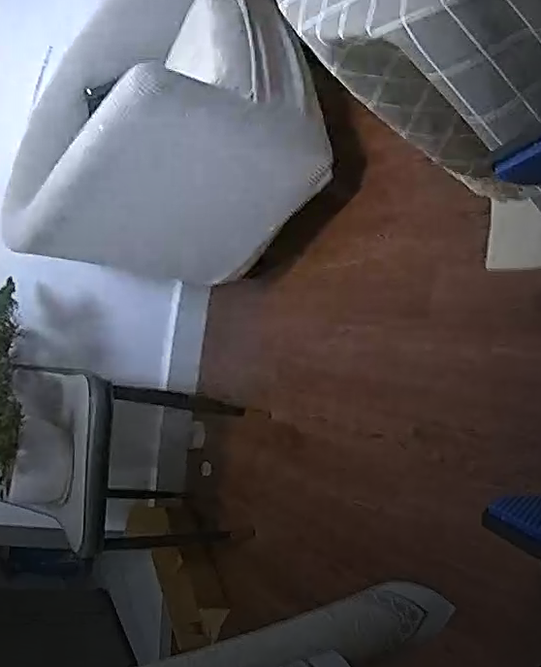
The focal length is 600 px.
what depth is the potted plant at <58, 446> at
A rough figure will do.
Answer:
The potted plant at <58, 446> sits about 1.3 metres away.
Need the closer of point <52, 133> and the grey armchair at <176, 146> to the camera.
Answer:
The grey armchair at <176, 146> is closer.
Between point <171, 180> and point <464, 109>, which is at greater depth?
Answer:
The more distant is point <171, 180>.
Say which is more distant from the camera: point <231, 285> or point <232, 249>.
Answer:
The more distant is point <231, 285>.
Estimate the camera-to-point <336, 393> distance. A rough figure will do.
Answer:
Roughly 1.2 metres.
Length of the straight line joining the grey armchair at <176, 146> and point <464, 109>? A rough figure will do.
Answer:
The distance is about 0.8 metres.
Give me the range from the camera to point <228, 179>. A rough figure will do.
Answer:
It's 1.1 metres away.
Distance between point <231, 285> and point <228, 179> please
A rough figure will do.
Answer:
Just about 0.6 metres.
